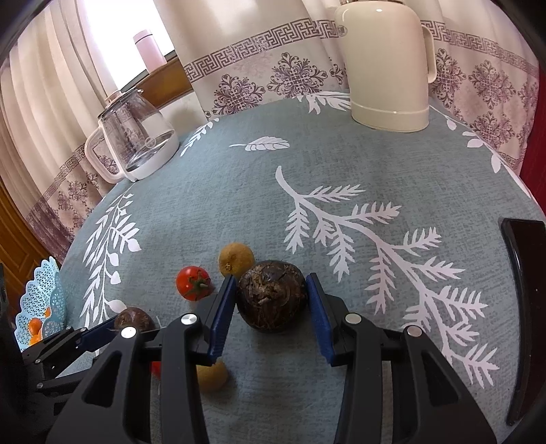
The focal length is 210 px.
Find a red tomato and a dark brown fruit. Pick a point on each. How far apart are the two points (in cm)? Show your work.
Red tomato: at (194, 286), depth: about 13.7 cm
Dark brown fruit: at (272, 292), depth: about 10.4 cm
Offset across the image: about 5.5 cm
Depth offset = 13.7 - 10.4 = 3.3 cm
Distance = sqrt(offset across the image^2 + depth offset^2) = sqrt(5.5^2 + 3.3^2) = 6.4 cm
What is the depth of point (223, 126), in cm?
39.2
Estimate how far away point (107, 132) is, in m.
0.303
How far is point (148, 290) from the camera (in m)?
0.171
